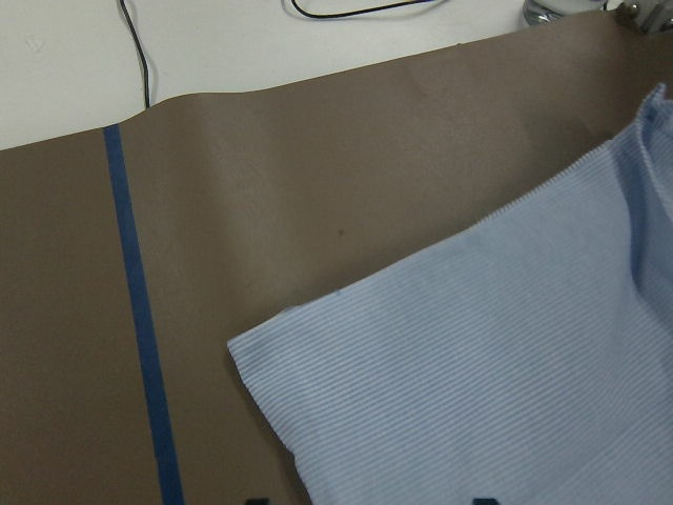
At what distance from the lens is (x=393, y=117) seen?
0.32 meters

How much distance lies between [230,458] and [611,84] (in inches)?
13.07

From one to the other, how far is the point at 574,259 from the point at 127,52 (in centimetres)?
42.9

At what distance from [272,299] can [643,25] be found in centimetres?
31.7

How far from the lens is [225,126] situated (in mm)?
313

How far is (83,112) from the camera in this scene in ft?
1.43

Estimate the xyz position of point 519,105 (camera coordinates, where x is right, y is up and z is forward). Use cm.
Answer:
(12.0, 9.8, 32.2)

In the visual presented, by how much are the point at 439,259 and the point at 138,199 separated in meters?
0.18

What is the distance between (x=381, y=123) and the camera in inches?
12.42

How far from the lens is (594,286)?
27.6cm

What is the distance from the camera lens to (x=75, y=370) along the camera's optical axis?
256mm

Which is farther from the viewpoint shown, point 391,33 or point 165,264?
point 391,33

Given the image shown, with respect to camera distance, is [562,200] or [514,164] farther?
[514,164]

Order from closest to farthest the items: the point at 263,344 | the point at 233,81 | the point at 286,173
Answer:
1. the point at 263,344
2. the point at 286,173
3. the point at 233,81

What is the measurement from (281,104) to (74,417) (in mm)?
217

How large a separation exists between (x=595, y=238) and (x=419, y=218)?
4.02 inches

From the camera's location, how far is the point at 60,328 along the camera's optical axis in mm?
264

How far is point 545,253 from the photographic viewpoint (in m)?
0.28

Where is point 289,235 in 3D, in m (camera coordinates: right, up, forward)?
(-0.028, 0.012, 0.286)

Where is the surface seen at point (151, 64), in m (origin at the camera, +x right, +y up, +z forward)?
(-0.174, 0.179, 0.458)

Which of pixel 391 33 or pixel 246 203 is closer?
pixel 246 203

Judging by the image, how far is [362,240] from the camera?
286 millimetres

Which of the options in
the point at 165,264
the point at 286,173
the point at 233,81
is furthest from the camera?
the point at 233,81
